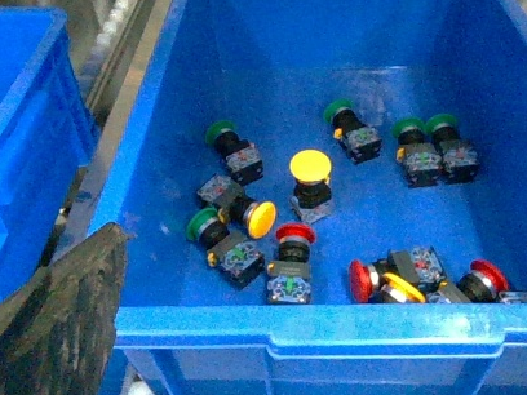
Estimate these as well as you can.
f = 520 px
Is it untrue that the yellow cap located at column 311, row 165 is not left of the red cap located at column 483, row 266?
yes

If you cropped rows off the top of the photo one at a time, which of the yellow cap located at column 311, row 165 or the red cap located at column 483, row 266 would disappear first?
the yellow cap

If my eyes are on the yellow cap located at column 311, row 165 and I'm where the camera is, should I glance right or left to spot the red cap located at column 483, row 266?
right

